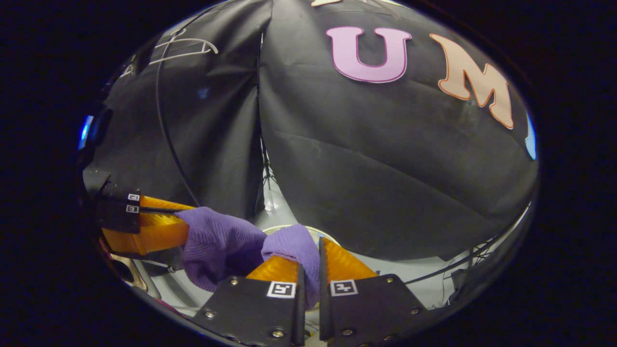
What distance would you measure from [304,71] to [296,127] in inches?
10.19

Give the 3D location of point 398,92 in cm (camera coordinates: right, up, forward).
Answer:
(26.4, 28.5, 33.3)

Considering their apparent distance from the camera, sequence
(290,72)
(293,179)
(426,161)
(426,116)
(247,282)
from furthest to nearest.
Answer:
(293,179)
(290,72)
(426,161)
(426,116)
(247,282)

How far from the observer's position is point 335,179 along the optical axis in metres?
0.584

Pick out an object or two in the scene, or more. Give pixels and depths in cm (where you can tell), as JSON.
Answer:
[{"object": "pale wire hanger", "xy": [188, 46]}, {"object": "laundry hamper", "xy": [312, 233]}, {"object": "purple garment", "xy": [294, 248], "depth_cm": 10.6}, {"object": "black cloth wall", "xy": [385, 158], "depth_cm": 45.1}]

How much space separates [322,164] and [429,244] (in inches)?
25.74

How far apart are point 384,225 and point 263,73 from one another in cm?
91.9

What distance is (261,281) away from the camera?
0.214 ft

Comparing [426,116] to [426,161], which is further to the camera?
[426,161]

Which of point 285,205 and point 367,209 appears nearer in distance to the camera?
point 367,209

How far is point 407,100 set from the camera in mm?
332

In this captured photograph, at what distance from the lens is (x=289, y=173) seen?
2.268 ft

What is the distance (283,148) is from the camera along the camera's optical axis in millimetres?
640

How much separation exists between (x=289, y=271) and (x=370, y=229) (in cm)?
62.4

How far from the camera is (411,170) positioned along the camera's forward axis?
418 mm

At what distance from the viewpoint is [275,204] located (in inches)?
35.32

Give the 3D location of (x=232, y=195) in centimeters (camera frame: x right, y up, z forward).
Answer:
(-37.2, -9.7, 66.8)

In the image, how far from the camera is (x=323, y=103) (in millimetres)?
471
